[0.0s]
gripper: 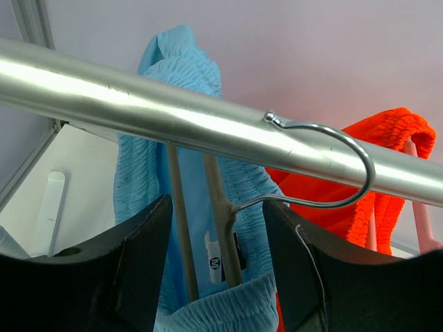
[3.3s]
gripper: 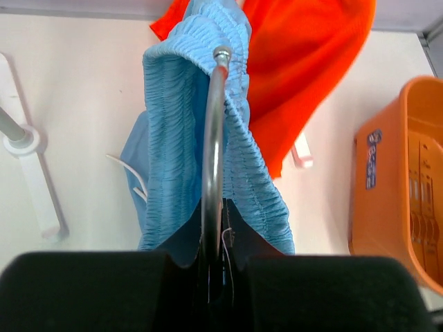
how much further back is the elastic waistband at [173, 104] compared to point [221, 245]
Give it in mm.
98 mm.

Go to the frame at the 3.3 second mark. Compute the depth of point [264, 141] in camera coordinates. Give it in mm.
309 mm.

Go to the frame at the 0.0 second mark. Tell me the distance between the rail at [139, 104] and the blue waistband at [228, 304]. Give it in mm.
114 mm.

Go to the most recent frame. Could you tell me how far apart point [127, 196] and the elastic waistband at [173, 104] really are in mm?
349 mm.

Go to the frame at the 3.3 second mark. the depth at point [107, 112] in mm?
527 mm.

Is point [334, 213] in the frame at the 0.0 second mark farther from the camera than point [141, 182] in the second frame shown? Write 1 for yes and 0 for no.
0

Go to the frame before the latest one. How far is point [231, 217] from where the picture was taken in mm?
154 mm.

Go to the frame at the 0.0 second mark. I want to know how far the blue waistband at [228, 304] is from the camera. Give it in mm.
143 mm.

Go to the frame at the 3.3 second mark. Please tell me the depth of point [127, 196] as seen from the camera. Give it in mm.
488 mm.

